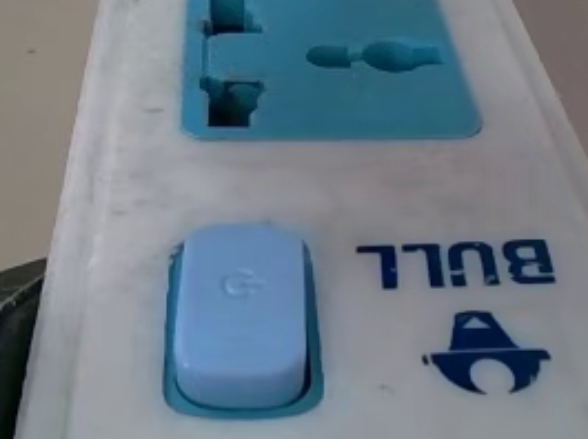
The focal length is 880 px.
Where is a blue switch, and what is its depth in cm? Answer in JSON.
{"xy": [238, 298], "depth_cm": 6.9}
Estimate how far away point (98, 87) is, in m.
0.096
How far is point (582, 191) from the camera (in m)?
0.083
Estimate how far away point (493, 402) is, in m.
0.067
